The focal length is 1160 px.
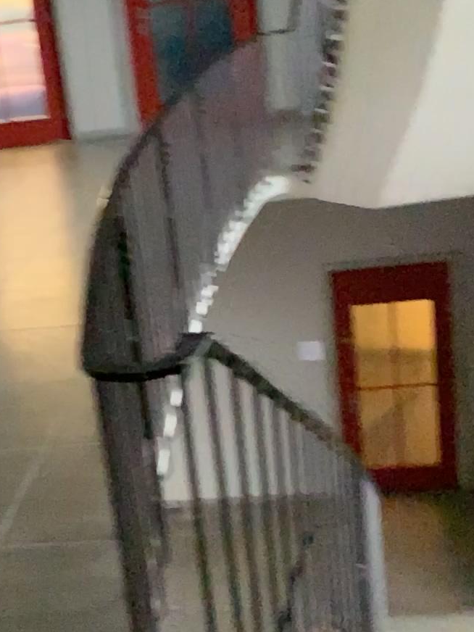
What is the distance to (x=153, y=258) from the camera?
4.13m

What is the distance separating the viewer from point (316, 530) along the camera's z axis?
2.95 meters

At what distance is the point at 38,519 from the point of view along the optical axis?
3.13m

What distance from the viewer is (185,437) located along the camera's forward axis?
2.28m

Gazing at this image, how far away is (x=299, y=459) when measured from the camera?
2946 millimetres

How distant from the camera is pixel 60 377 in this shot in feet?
13.9
